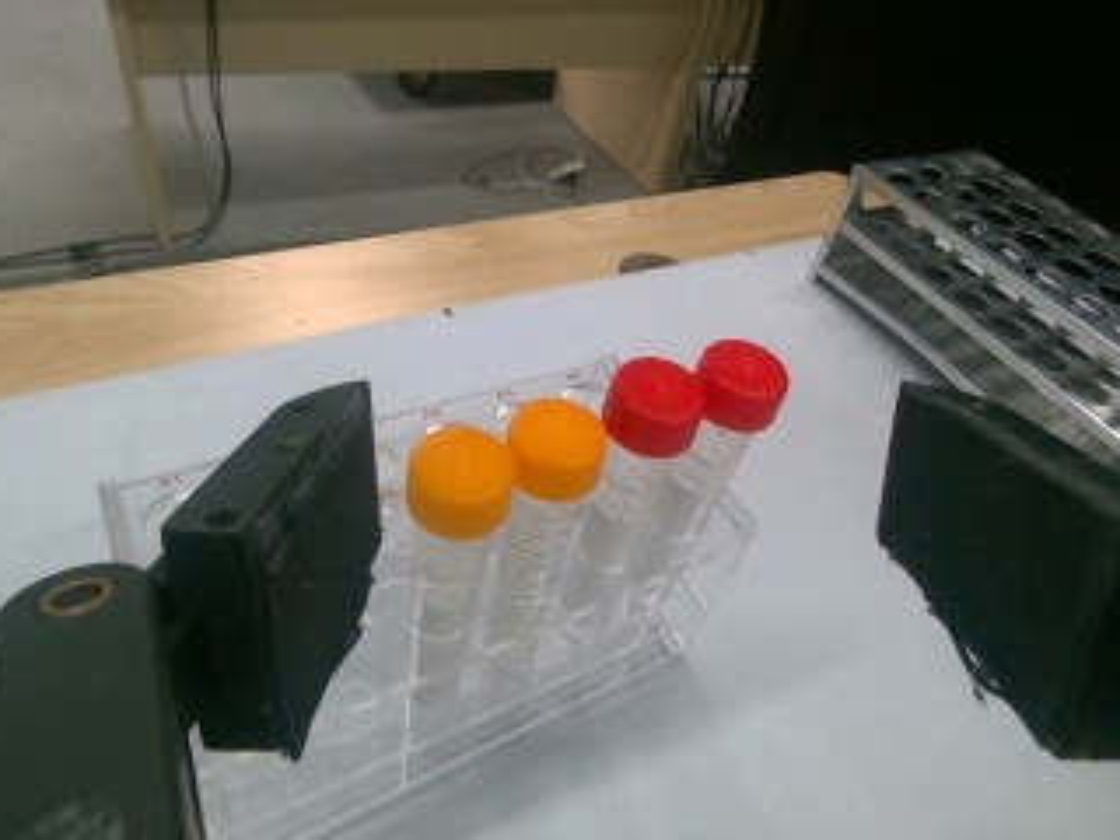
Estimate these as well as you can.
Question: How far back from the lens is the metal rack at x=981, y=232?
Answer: about 365 mm

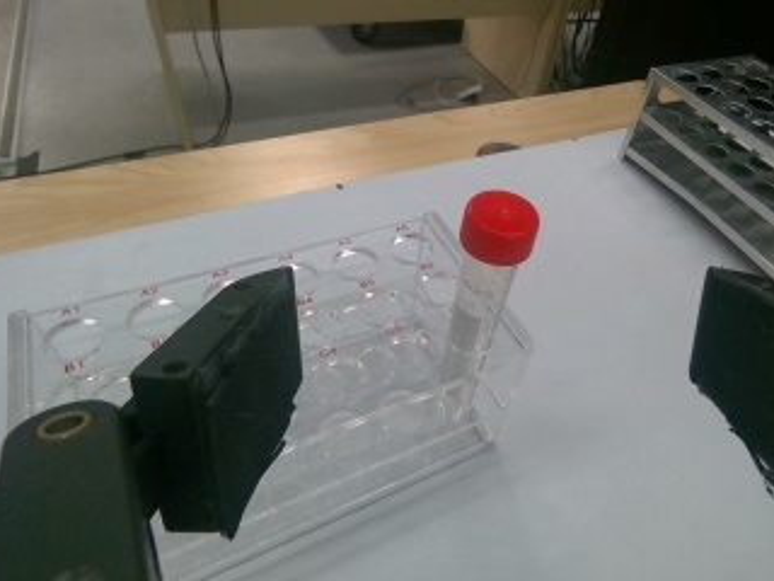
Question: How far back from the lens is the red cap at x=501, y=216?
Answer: about 143 mm

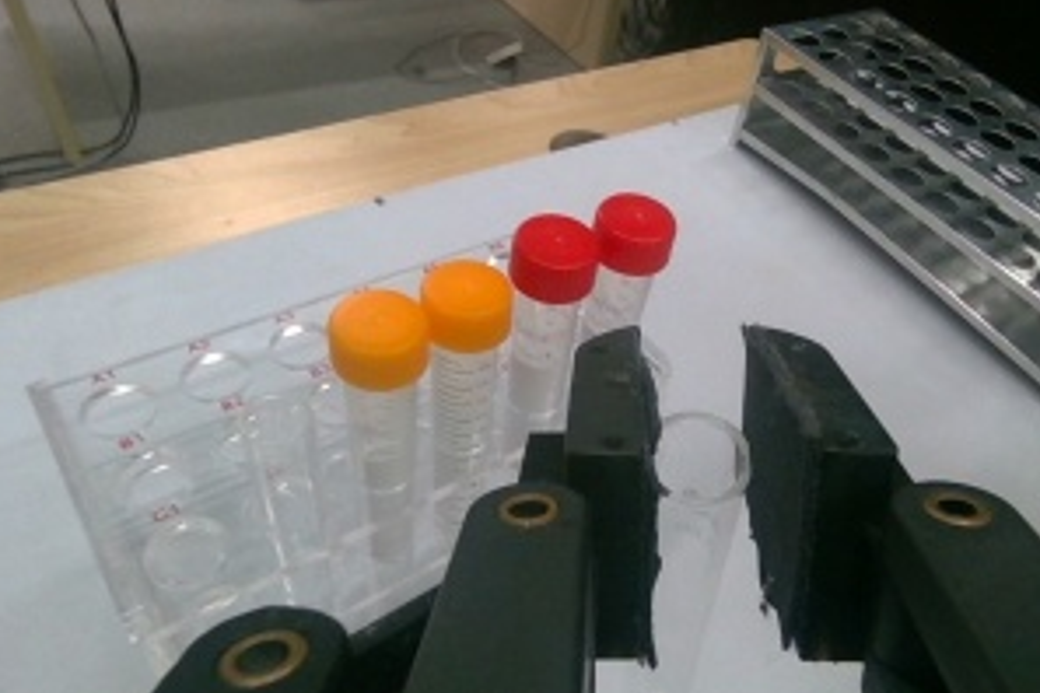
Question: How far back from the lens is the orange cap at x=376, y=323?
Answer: about 158 mm

